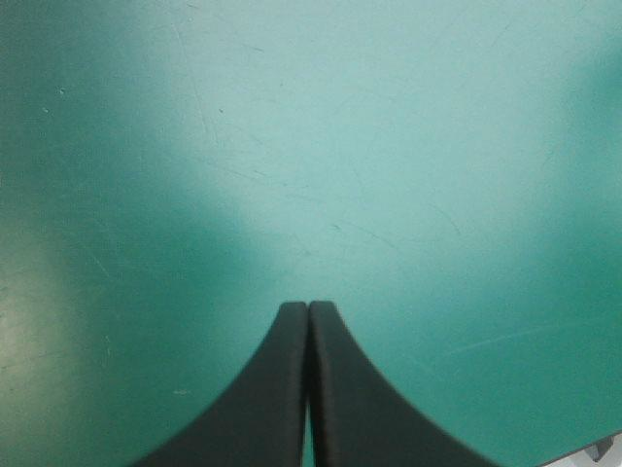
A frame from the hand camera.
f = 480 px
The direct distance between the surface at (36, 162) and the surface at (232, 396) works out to 24.6cm.
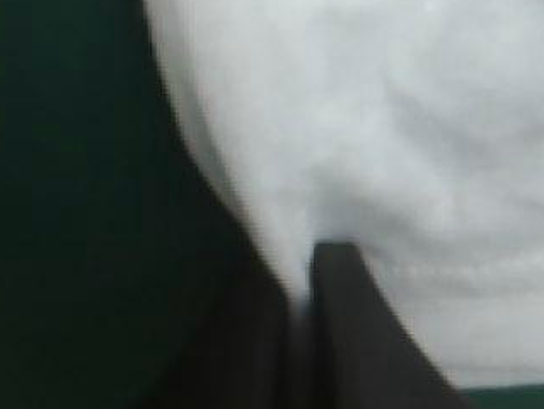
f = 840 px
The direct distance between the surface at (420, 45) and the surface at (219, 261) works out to 4.0cm.
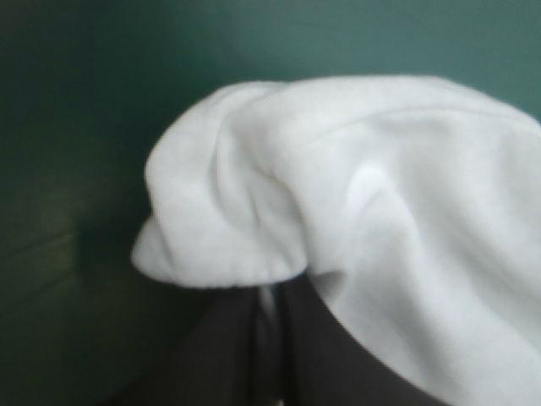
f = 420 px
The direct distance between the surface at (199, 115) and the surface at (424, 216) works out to 7.1cm.
